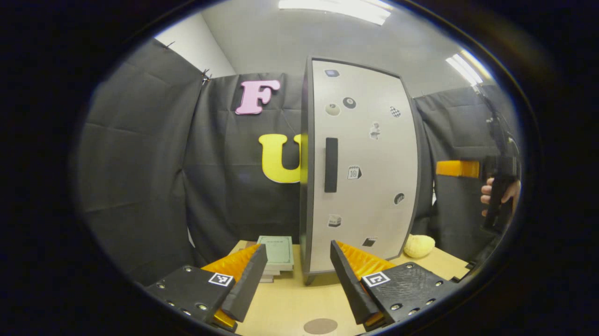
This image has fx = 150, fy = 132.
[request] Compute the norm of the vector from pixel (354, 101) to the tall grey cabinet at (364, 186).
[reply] ~0.311 m
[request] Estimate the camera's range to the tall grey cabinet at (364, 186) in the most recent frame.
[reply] ~0.413 m
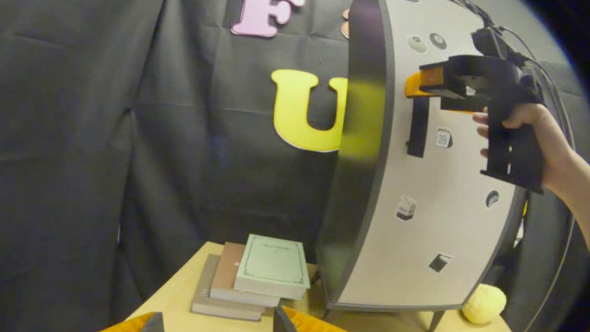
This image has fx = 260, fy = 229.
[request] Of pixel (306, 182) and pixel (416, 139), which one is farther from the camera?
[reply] Pixel (306, 182)
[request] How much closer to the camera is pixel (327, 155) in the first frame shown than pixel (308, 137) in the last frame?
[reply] 0.577 m
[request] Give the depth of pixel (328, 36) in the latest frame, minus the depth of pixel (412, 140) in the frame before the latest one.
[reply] 0.580 m
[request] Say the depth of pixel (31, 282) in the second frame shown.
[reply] ~0.401 m
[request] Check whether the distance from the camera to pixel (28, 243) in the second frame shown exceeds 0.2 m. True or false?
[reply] True
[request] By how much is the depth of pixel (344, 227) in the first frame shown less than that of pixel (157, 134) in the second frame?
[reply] 0.499 m
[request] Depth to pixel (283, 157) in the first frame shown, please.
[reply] ~0.933 m
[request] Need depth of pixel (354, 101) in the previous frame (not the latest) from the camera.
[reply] ~0.408 m
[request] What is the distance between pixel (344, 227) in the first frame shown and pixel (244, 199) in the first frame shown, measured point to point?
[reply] ~0.684 m
